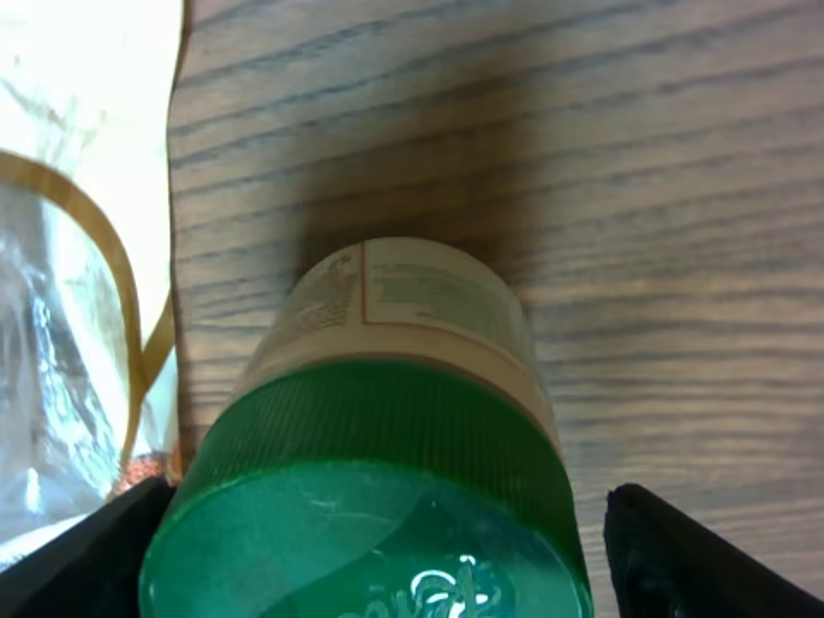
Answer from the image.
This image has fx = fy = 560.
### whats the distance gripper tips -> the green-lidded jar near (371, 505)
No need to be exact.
Roughly 3cm.

